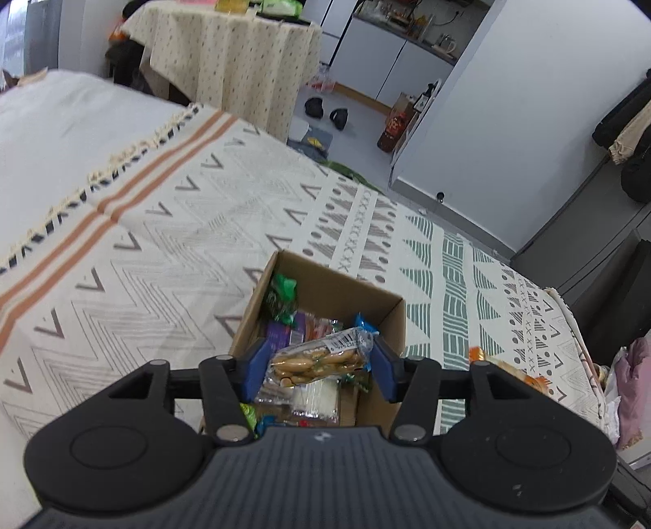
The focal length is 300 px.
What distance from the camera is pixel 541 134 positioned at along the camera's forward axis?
43.41 inches

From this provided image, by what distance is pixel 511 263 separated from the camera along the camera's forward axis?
163.2cm

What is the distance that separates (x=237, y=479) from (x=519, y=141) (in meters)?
1.68

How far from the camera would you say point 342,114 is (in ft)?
5.86

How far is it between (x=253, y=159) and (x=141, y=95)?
40.3 cm

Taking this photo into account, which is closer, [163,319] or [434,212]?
[163,319]

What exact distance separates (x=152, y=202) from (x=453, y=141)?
56.18 inches

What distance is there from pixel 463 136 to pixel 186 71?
1285 millimetres

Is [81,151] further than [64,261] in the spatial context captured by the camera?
Yes

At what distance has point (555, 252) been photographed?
4.165 feet

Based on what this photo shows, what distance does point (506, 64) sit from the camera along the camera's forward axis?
0.94 m

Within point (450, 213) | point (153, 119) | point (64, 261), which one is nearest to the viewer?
point (64, 261)

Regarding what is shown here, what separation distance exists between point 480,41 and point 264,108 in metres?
1.10

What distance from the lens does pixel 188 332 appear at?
0.32m

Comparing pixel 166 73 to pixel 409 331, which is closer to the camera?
pixel 409 331

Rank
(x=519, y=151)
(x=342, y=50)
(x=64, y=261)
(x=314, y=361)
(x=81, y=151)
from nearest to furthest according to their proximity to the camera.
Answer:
(x=314, y=361), (x=64, y=261), (x=81, y=151), (x=519, y=151), (x=342, y=50)

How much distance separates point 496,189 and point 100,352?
174.9 centimetres

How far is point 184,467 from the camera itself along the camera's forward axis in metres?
0.04

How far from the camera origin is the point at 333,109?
1993 millimetres

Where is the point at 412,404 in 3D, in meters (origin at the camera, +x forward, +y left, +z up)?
(0.072, -0.024, -0.035)

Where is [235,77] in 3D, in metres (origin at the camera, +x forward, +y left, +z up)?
(0.631, 0.218, 0.492)

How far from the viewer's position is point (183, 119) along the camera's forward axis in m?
0.54

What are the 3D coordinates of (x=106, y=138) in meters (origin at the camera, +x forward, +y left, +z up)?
(0.459, 0.439, 0.271)
